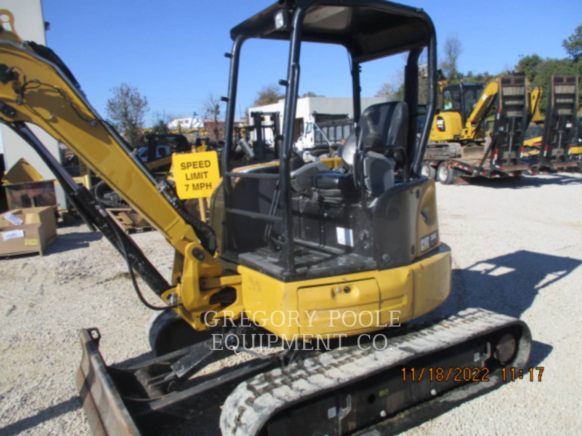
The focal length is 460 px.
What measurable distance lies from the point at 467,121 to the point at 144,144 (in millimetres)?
11015

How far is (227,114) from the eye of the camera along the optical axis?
3.64 meters

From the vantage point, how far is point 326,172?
3.51 m

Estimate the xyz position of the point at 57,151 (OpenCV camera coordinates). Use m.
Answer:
(-5.85, -1.66, 11.54)

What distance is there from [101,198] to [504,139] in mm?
11727

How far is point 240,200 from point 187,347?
3.88ft

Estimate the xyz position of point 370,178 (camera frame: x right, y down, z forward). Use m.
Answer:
(0.53, -0.26, 3.06)

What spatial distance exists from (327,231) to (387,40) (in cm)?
166

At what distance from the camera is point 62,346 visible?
4363 millimetres

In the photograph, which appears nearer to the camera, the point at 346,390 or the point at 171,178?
the point at 346,390

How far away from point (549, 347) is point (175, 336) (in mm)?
3270

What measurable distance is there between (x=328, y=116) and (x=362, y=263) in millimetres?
21120

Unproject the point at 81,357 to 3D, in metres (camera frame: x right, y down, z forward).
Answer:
(-1.88, 1.25, 4.12)

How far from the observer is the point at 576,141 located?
19.7 metres

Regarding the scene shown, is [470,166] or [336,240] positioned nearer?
[336,240]

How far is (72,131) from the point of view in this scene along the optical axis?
108 inches

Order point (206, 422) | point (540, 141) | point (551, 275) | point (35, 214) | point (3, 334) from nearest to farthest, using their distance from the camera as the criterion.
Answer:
point (206, 422), point (3, 334), point (551, 275), point (35, 214), point (540, 141)

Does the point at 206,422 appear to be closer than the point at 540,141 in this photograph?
Yes

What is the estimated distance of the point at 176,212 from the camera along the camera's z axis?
307 centimetres

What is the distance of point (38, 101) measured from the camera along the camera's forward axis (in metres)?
2.65

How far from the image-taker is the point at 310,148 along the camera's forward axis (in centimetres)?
473

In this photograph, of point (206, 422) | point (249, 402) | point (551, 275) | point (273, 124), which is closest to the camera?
point (249, 402)

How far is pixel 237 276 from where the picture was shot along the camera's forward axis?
3.23 m
